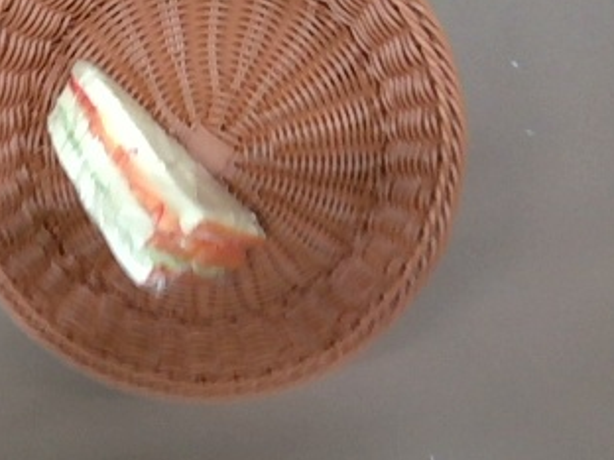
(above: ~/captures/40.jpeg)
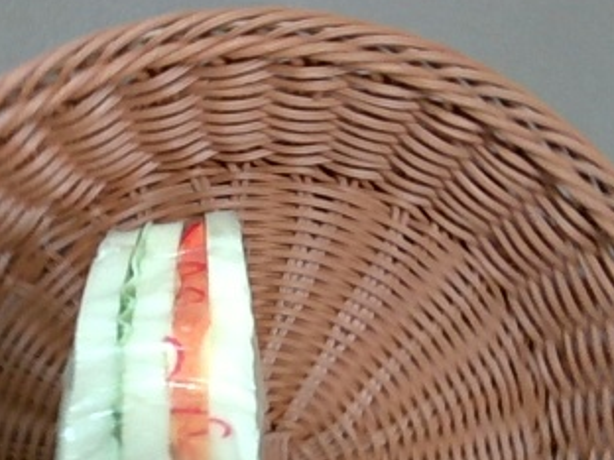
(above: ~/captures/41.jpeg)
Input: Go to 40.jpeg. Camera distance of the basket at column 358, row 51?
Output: Roughly 46.2 cm.
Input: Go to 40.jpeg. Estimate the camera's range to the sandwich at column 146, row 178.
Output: It's roughly 38.1 cm from the lens.
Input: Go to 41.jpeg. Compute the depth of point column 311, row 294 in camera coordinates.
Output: Depth: 26.7 cm.
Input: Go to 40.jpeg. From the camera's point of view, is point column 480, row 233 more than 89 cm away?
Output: No
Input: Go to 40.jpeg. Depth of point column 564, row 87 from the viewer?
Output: Estimated at 49.7 cm.
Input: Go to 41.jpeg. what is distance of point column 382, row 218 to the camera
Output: Roughly 27.3 cm from the viewpoint.
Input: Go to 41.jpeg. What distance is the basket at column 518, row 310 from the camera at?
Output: It's 27.7 cm away.
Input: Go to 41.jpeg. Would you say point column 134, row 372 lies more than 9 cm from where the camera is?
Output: Yes
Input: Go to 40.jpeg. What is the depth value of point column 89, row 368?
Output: The camera is 45.0 cm from point column 89, row 368.
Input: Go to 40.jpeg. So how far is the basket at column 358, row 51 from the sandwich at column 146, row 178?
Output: Roughly 15.6 cm.
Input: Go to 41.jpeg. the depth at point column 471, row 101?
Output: 23.4 cm from the camera.
